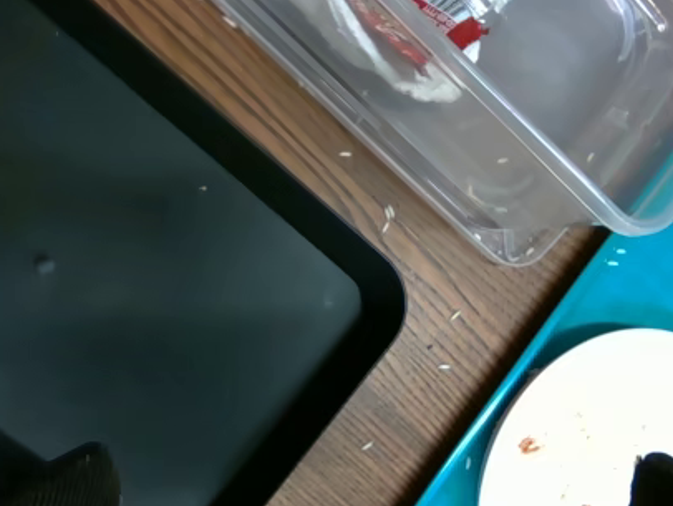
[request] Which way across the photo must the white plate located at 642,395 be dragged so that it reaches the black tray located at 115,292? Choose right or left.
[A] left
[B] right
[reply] A
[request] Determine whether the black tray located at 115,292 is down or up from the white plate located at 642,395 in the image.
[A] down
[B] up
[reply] B
